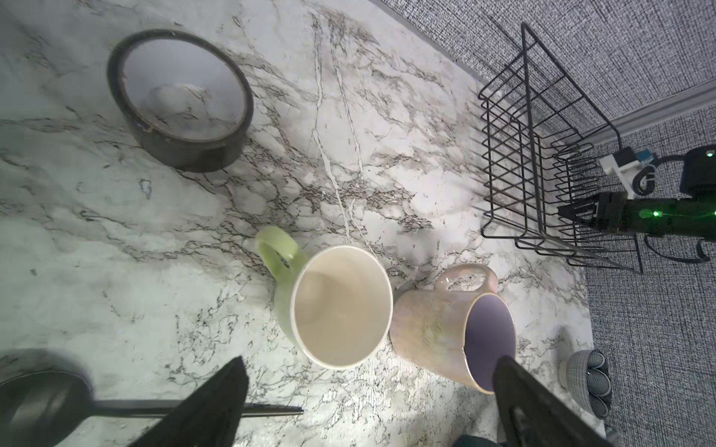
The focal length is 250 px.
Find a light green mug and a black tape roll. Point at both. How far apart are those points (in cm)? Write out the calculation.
Light green mug: pixel (334, 291), depth ≈ 28.4 cm
Black tape roll: pixel (190, 143), depth ≈ 19.2 cm
Offset across the image ≈ 16.1 cm
Depth offset = 28.4 − 19.2 = 9.2 cm
Distance = √(offset across the image² + depth offset²) = √(16.1² + 9.2²) = 18.5 cm
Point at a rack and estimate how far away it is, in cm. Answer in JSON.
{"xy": [543, 118], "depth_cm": 69.3}
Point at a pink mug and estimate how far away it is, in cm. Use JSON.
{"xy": [451, 329], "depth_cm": 23.6}
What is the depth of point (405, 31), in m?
0.42
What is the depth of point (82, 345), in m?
0.18
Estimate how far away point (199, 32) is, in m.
0.25
